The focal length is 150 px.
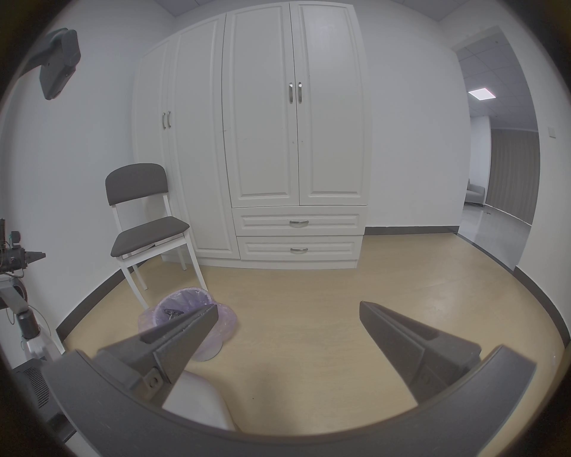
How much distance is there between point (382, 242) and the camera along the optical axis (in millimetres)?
1332

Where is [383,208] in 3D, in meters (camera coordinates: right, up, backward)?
(0.965, 0.204, -1.350)

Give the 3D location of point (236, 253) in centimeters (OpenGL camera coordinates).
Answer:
(-33.6, -17.1, -102.0)

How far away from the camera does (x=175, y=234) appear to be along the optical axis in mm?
618

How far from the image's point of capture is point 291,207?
0.862m

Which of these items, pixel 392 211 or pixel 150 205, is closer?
pixel 150 205

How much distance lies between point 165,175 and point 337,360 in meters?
1.334

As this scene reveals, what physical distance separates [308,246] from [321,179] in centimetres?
41.2

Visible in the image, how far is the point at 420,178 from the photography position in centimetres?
118.3

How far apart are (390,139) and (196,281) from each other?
192.9 centimetres

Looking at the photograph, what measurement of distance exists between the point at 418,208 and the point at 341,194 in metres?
1.195

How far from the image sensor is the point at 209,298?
1.655 ft

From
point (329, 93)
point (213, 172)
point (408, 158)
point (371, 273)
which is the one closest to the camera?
point (329, 93)

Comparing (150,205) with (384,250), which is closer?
(150,205)

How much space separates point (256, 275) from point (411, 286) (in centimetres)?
100.7

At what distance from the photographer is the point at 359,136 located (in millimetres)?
684

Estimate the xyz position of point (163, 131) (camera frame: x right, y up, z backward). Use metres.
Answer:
(-0.785, 0.626, -0.720)

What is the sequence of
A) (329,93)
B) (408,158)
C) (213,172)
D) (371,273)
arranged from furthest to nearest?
(408,158)
(371,273)
(213,172)
(329,93)

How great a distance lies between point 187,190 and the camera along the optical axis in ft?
2.847

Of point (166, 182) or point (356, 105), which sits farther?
point (166, 182)

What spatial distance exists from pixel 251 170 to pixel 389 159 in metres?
1.221

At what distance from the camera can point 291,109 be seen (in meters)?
0.662

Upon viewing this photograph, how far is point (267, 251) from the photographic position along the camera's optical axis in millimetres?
990
